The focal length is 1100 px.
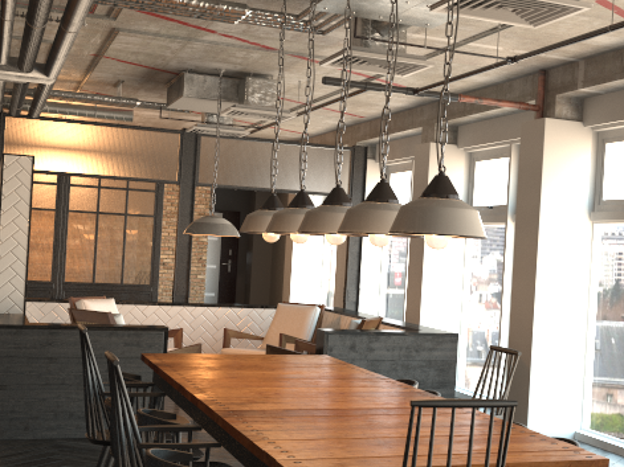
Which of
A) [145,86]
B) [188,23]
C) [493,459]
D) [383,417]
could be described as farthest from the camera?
[145,86]

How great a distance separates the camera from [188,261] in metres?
13.0

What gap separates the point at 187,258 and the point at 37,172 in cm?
178

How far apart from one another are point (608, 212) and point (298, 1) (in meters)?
3.10

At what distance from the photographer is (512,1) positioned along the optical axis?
5.26m

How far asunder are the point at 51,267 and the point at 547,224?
6823 mm

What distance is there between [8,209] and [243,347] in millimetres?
3538

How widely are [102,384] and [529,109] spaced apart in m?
4.46

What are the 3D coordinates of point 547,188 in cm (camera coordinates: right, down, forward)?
(193, -38, 893)

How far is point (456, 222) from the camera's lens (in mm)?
3869

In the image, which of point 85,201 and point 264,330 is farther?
point 85,201

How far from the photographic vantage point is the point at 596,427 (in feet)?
29.0

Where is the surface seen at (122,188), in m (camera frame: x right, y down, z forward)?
(-2.15, -0.53, 13.90)

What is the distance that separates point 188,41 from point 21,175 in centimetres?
173

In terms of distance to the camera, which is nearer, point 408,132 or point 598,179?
point 598,179

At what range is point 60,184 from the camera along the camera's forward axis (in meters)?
13.7

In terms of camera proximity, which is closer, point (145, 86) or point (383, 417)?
point (383, 417)

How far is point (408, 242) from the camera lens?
13268 mm

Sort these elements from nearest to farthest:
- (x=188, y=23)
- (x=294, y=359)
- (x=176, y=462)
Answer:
(x=176, y=462)
(x=294, y=359)
(x=188, y=23)

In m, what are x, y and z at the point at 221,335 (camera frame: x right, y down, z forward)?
(-0.91, 1.10, 12.37)

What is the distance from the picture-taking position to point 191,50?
9.83 meters

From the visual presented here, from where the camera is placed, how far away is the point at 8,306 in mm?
9644

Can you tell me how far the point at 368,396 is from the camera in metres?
5.36
